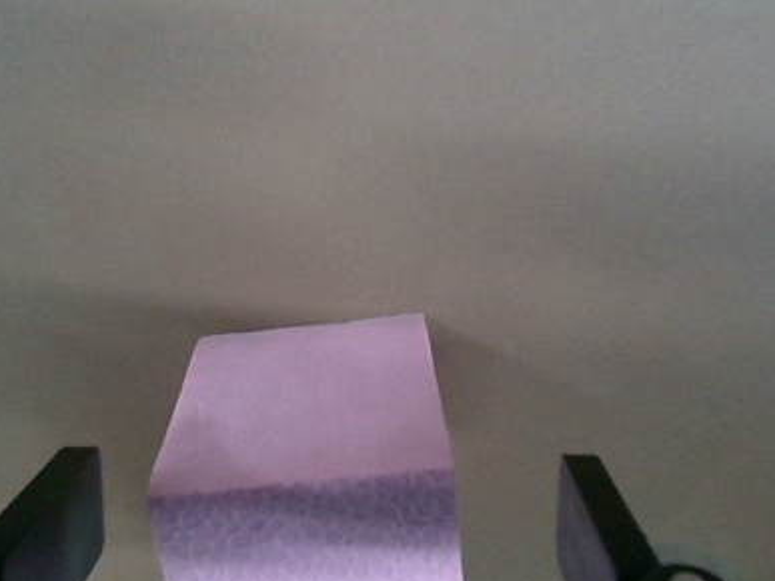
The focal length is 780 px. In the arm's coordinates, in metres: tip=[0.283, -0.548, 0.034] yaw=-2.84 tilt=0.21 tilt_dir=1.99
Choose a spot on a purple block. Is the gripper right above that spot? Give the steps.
Purple block: pixel (305, 525)
Spot straight below the gripper: (332, 492)
Offset right in the image: about -0.004 m
Offset up in the image: about 0.011 m (measured parallel to the ground, though from here the point appears below the landing spot)
Image right, in the arm's axes = (cos(yaw), sin(yaw)) = (cos(-2.84), sin(-2.84)) = (-0.955, -0.297)
Image up, in the arm's axes = (-sin(yaw), cos(yaw)) = (0.297, -0.955)
Move = offset right * image right + offset up * image up = -0.004 * (-0.955, -0.297) + 0.011 * (0.297, -0.955) = (0.007, -0.009) m
Target = tip + move = (0.283, -0.548) + (0.007, -0.009) = (0.290, -0.557) m
Distance to move = sqrt(0.007^2 + (-0.009)^2) = 0.011 m
Lined up (within 0.02 m)? 0.011 < 0.02, so yes
